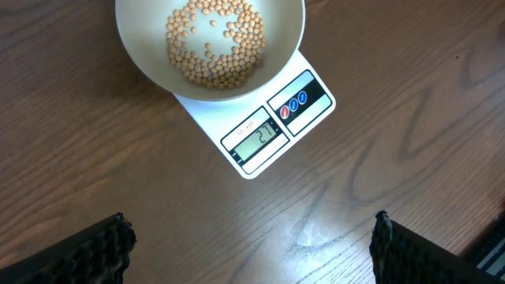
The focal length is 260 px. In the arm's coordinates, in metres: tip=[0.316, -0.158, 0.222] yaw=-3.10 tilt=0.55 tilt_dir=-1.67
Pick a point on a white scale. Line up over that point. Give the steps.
White scale: at (255, 125)
Spot straight below the gripper: (238, 184)
Gap right in the image ≈ 0.018 m
Gap up in the image ≈ 0.072 m
Image right, in the arm's axes = (cos(yaw), sin(yaw)) = (cos(-3.10), sin(-3.10)) = (-0.999, -0.042)
Image up, in the arm's axes = (-sin(yaw), cos(yaw)) = (0.042, -0.999)
Move = gap right × image right + gap up × image up = 0.018 × (-0.999, -0.042) + 0.072 × (0.042, -0.999) = (-0.015, -0.073) m
Target = tip + move = (0.316, -0.158) + (-0.015, -0.073) = (0.301, -0.231) m
Length of the move = √((-0.015)² + (-0.073)²) = 0.075 m
Lined up before moving (within 0.02 m)? 0.075 ≥ 0.02, so no
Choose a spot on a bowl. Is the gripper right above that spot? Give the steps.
Bowl: at (143, 15)
Spot straight below the gripper: (238, 184)
Gap right in the image ≈ -0.098 m
Gap up in the image ≈ 0.169 m
Image right, in the arm's axes = (cos(yaw), sin(yaw)) = (cos(-3.10), sin(-3.10)) = (-0.999, -0.042)
Image up, in the arm's axes = (-sin(yaw), cos(yaw)) = (0.042, -0.999)
Move = gap right × image right + gap up × image up = -0.098 × (-0.999, -0.042) + 0.169 × (0.042, -0.999) = (0.105, -0.165) m
Target = tip + move = (0.316, -0.158) + (0.105, -0.165) = (0.421, -0.323) m
Length of the move = √(0.105² + (-0.165)²) = 0.196 m
Lined up (within 0.02 m)? 0.196 ≥ 0.02, so no
